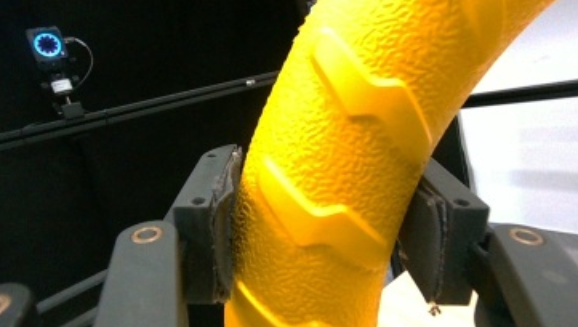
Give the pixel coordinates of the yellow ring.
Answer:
[346, 154]

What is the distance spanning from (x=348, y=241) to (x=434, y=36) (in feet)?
0.140

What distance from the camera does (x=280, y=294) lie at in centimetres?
7.6

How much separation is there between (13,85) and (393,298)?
0.989 metres

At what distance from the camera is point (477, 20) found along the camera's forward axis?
6.2 centimetres

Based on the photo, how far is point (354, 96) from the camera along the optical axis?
0.215 feet

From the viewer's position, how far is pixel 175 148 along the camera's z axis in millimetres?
1111

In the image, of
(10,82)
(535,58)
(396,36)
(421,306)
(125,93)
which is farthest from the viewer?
(535,58)

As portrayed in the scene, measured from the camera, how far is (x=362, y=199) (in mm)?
71

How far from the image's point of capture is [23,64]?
85.5 cm

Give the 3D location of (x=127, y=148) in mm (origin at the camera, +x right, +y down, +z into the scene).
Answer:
(-487, -46, 1036)

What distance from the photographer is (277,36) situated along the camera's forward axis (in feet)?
4.194

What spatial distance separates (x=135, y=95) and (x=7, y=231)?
1.577 ft

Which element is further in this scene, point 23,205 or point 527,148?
point 527,148

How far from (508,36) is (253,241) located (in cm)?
6.7

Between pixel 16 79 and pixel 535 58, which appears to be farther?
pixel 535 58

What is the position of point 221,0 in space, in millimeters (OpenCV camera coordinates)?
(-226, -547, 1148)

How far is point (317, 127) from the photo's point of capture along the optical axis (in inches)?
2.71
